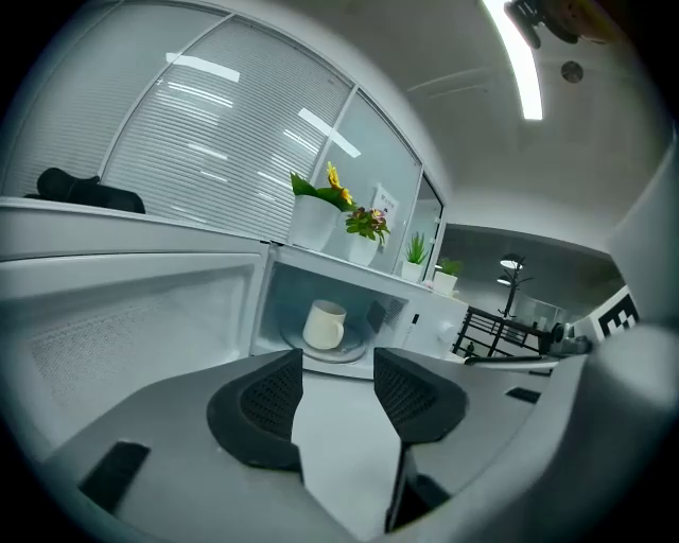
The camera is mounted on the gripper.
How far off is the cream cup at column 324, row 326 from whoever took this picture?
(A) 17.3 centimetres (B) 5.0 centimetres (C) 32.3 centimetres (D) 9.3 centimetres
(C)
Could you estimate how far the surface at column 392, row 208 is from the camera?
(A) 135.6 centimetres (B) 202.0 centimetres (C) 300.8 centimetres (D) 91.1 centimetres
(A)
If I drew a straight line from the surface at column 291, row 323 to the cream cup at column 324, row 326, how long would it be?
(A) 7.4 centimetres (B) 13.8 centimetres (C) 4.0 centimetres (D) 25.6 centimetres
(B)
